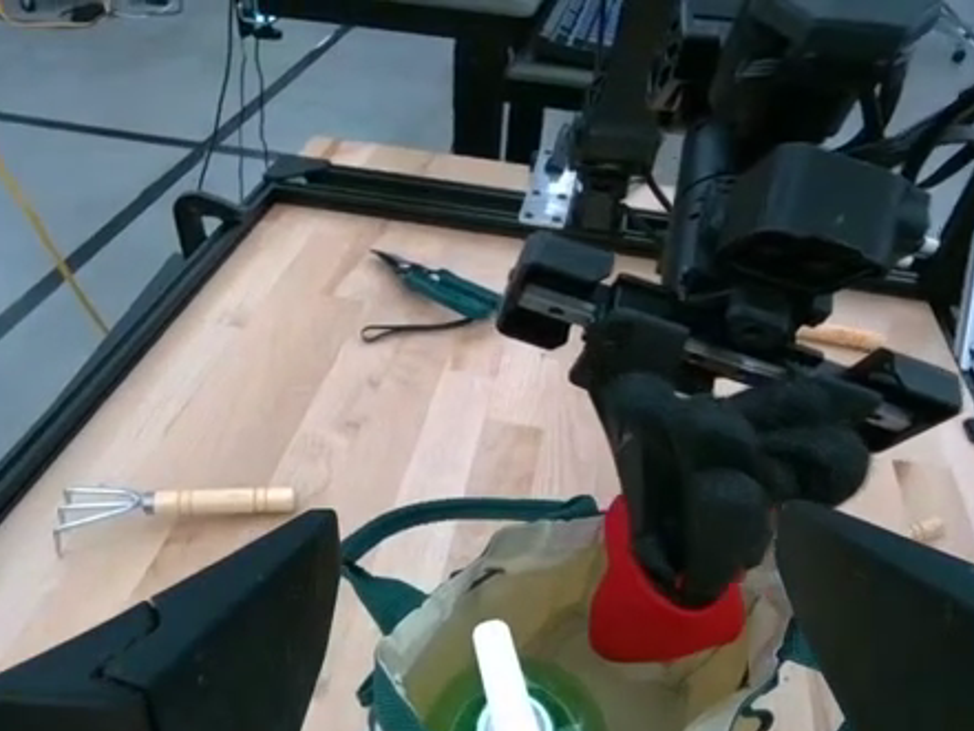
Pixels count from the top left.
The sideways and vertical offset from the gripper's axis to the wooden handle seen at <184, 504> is 9 inches left and 7 inches down.
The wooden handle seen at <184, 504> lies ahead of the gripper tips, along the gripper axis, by 13 inches.
